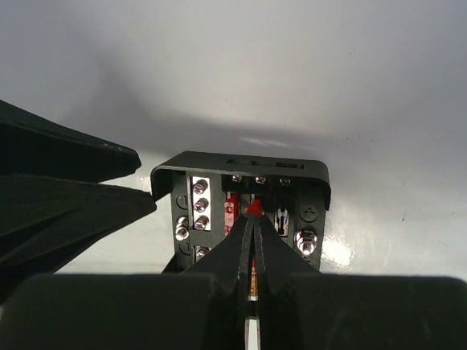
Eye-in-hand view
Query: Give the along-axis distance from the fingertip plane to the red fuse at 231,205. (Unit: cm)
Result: 0.9 cm or so.
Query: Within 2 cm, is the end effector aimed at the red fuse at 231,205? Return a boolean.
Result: true
